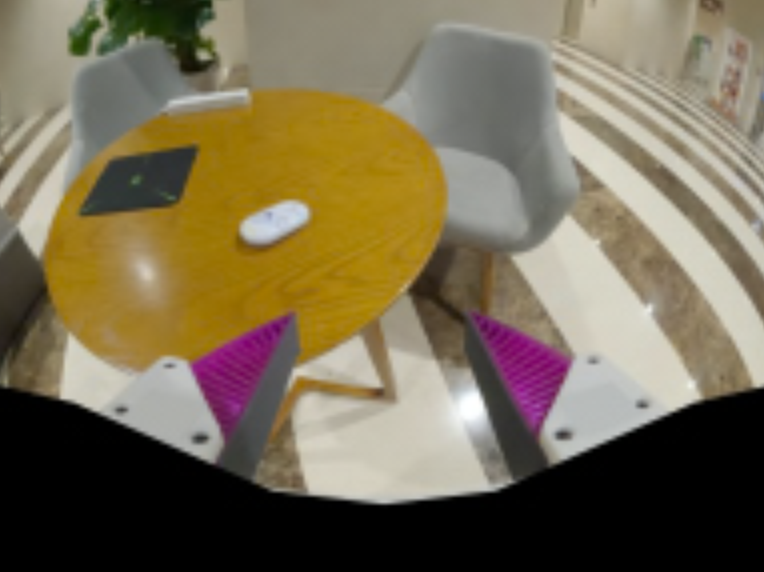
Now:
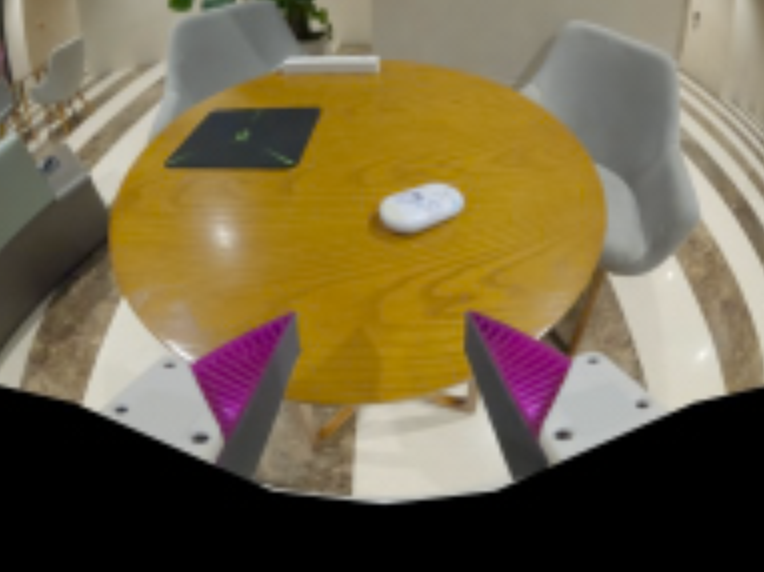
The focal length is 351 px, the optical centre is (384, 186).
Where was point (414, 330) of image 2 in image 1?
hidden
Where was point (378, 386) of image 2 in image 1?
hidden
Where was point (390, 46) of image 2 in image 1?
[265, 71]
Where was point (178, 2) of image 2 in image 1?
[76, 47]
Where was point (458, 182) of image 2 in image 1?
[307, 196]
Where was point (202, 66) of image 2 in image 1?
[101, 111]
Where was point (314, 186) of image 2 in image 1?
[192, 217]
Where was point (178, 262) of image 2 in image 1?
[99, 293]
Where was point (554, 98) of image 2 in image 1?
[423, 100]
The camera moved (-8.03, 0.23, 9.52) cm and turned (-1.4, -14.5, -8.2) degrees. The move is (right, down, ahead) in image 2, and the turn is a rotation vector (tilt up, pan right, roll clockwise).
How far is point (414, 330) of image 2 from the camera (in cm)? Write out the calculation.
In image 1: hidden, so can't triangulate
Depth by eye ≈ 30.1 cm
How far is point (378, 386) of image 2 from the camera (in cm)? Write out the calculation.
In image 1: hidden, so can't triangulate
Depth by eye ≈ 25.7 cm
